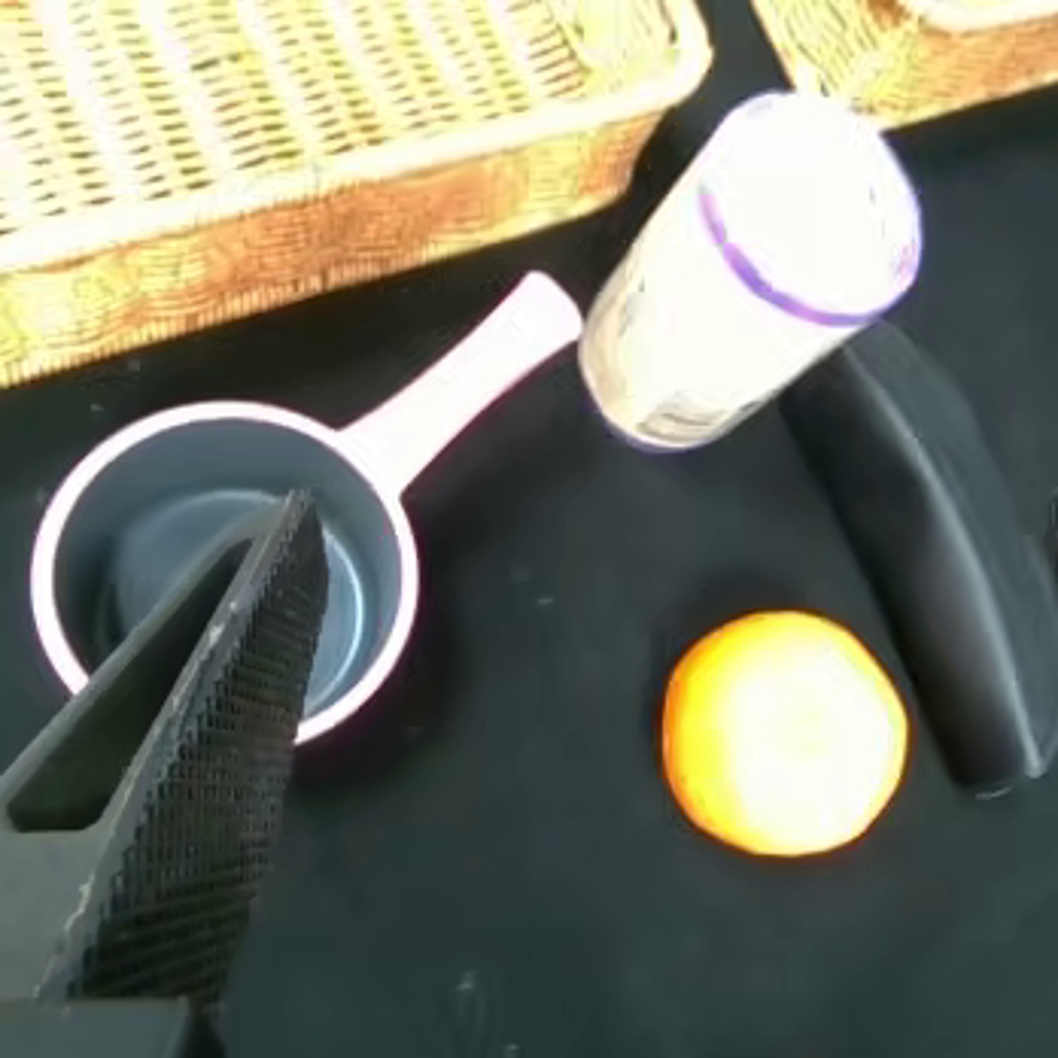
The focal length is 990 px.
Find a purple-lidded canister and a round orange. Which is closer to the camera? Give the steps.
Purple-lidded canister: pixel (779, 247), depth: about 24.5 cm
Round orange: pixel (785, 725), depth: about 28.3 cm
Compare the depths: 24.5 < 28.3
Answer: purple-lidded canister
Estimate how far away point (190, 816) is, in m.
0.08
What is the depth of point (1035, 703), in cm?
32.5
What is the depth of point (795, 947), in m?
0.31
